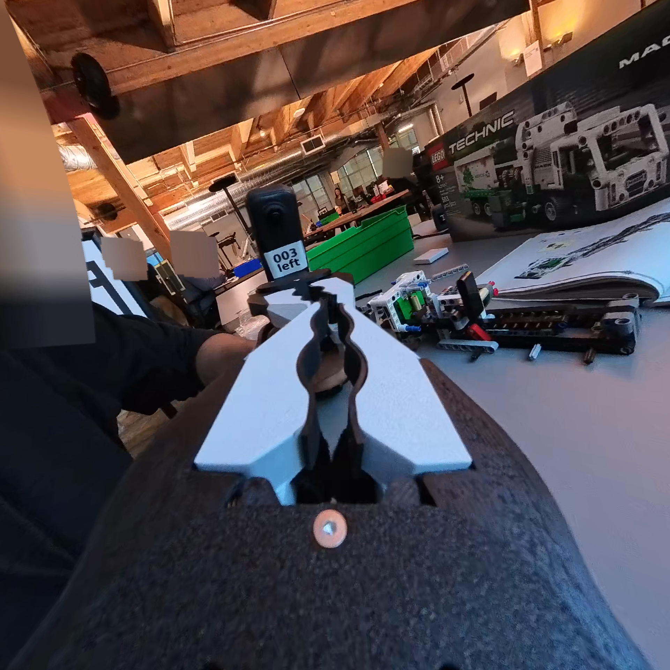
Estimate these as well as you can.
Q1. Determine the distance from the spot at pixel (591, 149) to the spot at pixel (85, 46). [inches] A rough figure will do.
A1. 182

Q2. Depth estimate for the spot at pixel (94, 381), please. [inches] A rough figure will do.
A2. 13

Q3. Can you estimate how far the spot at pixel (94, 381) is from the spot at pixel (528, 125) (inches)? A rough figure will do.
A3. 24

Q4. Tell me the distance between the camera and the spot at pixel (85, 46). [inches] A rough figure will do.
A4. 111

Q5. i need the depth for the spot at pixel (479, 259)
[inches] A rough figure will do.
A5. 17

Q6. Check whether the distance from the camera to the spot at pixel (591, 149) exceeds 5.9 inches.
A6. yes

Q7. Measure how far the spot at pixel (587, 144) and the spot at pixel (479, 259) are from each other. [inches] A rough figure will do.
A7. 7

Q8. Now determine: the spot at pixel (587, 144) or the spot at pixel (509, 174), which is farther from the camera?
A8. spot at pixel (509, 174)

